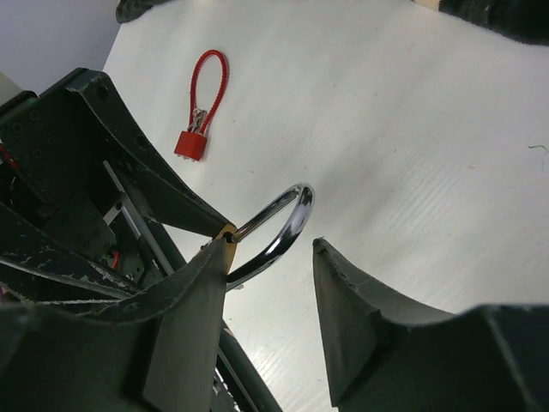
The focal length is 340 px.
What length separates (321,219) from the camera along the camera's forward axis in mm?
310

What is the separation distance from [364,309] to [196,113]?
1.293 feet

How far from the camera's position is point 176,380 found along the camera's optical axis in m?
0.072

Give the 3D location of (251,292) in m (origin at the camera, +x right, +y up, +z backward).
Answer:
(-0.024, -0.090, -0.353)

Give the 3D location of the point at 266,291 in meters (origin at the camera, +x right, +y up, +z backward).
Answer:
(-0.008, -0.086, -0.343)

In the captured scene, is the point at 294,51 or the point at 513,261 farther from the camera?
the point at 294,51

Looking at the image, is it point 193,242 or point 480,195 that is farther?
point 193,242

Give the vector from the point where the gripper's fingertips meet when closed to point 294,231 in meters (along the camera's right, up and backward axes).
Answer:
(0.009, 0.008, 0.028)

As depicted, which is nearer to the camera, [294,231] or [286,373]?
[294,231]

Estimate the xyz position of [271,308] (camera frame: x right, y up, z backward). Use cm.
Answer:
(-0.3, -10.2, -33.7)

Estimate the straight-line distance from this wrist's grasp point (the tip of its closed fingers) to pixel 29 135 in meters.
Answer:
0.121

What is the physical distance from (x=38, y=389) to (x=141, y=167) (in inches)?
6.59

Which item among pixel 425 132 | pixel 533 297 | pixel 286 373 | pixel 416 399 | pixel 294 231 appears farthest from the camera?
pixel 286 373

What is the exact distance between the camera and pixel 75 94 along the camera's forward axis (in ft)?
0.536

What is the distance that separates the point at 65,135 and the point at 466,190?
0.845ft

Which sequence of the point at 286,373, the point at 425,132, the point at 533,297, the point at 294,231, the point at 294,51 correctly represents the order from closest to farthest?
the point at 294,231
the point at 533,297
the point at 425,132
the point at 286,373
the point at 294,51

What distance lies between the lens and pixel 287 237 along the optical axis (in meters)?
0.122

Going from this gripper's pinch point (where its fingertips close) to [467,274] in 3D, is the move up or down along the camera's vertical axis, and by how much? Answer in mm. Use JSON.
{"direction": "down", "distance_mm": 31}

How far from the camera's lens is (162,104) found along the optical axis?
0.476 m

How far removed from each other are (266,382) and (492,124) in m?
0.303

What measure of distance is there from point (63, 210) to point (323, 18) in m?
0.286

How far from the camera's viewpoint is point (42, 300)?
0.171m

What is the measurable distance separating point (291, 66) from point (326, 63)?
41mm

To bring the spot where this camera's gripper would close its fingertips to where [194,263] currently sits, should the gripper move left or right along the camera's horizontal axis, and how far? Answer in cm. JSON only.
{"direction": "left", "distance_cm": 2.5}

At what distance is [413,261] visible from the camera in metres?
0.260

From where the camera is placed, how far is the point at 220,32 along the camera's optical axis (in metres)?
0.412

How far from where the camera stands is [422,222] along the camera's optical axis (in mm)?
258
